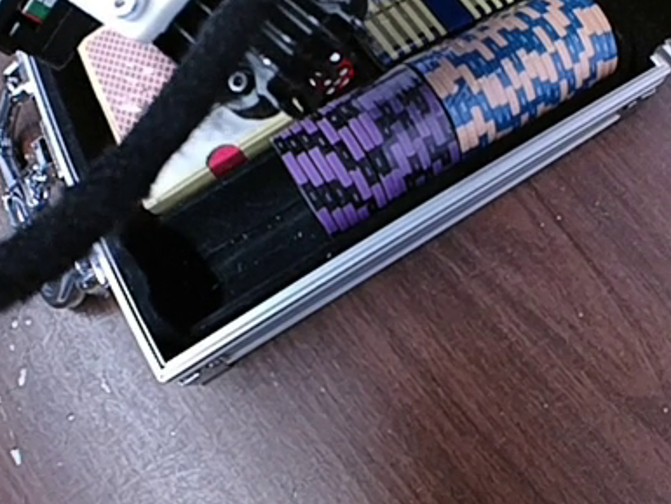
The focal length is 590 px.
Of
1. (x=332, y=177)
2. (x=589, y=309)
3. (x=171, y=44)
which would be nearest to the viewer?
(x=171, y=44)

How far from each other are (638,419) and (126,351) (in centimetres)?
19.0

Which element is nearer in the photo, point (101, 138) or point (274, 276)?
point (274, 276)

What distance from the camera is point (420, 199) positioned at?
188 millimetres

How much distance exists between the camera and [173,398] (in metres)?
0.21

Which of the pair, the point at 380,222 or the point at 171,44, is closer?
the point at 171,44

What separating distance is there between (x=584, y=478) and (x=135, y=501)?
16.3 centimetres

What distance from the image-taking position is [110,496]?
0.20m

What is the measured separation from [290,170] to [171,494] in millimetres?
124

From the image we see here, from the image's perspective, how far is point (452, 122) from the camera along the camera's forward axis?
0.18 meters

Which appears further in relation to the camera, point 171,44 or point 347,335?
point 347,335

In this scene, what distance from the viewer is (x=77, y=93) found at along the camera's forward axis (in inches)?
8.53

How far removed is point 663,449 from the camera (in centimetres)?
17.8

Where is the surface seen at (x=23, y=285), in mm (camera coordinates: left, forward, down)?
(33, 57, 3)

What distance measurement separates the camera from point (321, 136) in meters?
0.18

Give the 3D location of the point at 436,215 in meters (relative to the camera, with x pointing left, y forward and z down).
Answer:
(-0.031, 0.179, -0.011)

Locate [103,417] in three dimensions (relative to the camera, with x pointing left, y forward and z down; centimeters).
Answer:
(9.0, 20.9, 6.2)

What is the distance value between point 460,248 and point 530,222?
2.8 centimetres

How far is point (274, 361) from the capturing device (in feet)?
0.68

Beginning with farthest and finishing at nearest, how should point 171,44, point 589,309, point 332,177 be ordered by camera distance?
point 589,309, point 332,177, point 171,44

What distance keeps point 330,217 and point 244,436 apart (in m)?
0.08

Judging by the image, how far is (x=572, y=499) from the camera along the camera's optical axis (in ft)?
0.59

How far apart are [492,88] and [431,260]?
0.213ft
